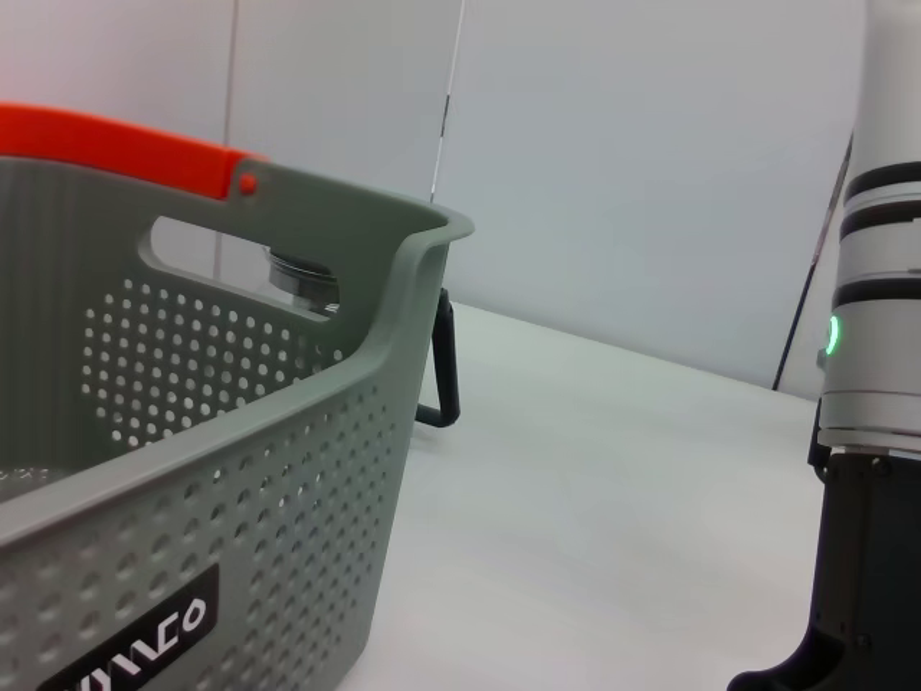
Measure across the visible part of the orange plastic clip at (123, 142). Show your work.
Physical size ≈ 2.4 cm
Edge pixels: (117, 173), (127, 122)
Apparent size = √((127 - 117)² + (173 - 122)²) = 52 px
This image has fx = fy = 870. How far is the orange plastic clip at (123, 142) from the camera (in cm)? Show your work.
Distance = focal length × physical size / apparent size = 870 × 2.4 / 52 = 40.2 cm
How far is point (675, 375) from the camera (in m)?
0.839
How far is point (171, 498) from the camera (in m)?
0.209
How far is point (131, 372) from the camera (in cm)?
43.9
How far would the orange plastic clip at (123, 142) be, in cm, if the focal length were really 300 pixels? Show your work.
Distance = focal length × physical size / apparent size = 300 × 2.4 / 52 = 13.8 cm
